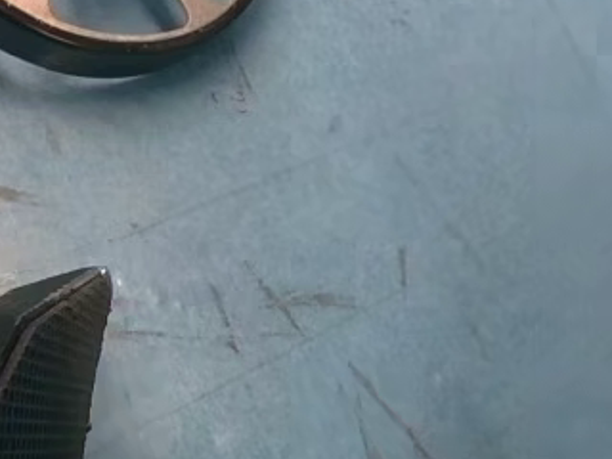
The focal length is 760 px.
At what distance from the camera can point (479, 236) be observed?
6.98 inches

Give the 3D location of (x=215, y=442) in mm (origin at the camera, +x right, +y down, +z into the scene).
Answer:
(-16, 38, 135)

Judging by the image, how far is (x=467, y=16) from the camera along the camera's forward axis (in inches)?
7.91

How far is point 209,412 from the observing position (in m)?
0.137

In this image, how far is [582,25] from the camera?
0.726 ft

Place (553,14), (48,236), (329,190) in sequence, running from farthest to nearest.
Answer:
(553,14)
(329,190)
(48,236)

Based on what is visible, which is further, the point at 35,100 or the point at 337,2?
the point at 337,2

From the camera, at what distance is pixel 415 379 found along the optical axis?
0.157 metres

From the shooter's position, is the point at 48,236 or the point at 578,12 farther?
the point at 578,12

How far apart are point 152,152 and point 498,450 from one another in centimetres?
9.3

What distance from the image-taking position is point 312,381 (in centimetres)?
14.8

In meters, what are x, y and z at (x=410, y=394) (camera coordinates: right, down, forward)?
(0.021, 0.034, 0.155)

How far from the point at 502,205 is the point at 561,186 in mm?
22

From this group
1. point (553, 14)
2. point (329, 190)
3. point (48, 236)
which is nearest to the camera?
point (48, 236)

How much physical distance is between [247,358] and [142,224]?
1.27 inches

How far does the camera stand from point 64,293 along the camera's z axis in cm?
8.9

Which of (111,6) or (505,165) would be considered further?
(505,165)

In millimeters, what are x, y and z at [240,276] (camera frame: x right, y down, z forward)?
(-13, 9, 149)

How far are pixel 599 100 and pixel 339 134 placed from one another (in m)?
0.087

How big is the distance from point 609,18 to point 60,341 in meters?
0.201

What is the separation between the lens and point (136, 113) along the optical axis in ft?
0.491

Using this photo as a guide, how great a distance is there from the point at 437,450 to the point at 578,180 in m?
0.085

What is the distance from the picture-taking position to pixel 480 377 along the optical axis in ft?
0.536
